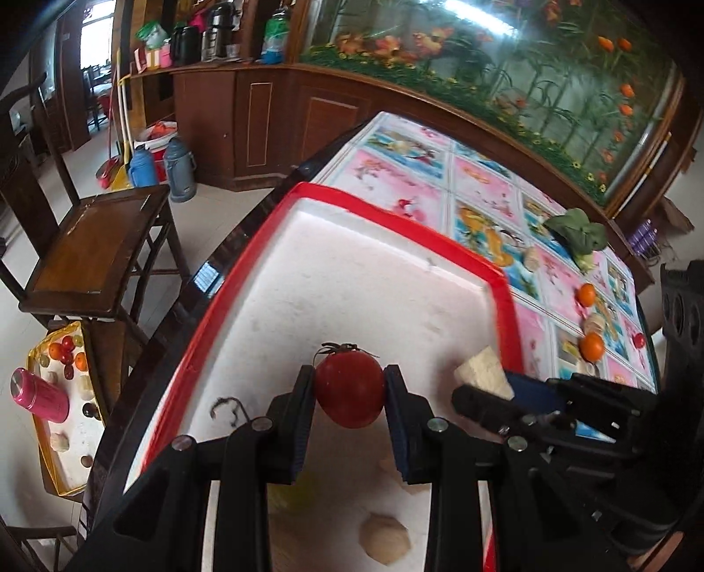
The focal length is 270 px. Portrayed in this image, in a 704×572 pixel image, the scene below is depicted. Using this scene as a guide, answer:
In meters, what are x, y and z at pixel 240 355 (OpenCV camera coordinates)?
(-0.061, 0.029, 0.143)

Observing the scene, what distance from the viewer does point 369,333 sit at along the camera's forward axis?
0.17 m

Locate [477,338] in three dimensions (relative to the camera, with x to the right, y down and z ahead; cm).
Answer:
(10.4, 2.8, 19.9)

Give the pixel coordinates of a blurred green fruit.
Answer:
(286, 489)

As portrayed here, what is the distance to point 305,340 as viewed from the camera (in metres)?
0.16

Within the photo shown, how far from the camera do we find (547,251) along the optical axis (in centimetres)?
32.8

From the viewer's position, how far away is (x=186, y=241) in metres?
1.05

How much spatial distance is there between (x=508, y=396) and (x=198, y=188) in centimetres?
163.4

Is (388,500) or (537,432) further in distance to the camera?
(388,500)

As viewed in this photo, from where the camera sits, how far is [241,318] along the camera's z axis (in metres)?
0.15

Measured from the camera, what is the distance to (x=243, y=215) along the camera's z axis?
3.976 feet

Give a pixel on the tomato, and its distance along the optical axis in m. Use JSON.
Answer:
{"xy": [349, 390], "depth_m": 0.100}

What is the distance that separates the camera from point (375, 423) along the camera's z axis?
0.471ft

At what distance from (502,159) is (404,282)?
1160 mm

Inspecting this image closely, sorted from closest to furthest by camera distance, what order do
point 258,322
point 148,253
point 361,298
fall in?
point 258,322, point 361,298, point 148,253

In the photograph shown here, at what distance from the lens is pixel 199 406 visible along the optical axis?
12.0 cm

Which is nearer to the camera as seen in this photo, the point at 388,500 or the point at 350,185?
the point at 388,500

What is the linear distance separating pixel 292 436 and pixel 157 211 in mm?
709

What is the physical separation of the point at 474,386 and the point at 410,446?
7.6 cm
